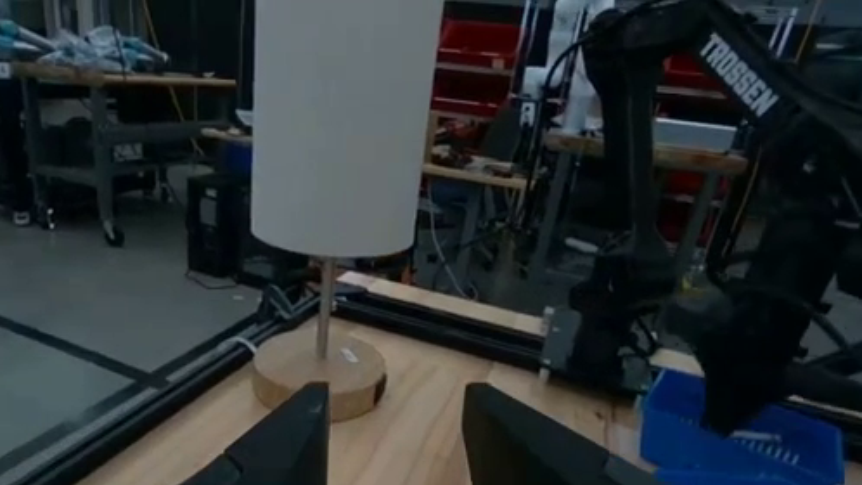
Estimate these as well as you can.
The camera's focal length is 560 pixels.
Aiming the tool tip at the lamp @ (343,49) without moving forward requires 16 mm left and 99 mm up.
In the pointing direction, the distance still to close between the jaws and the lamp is 370 mm.
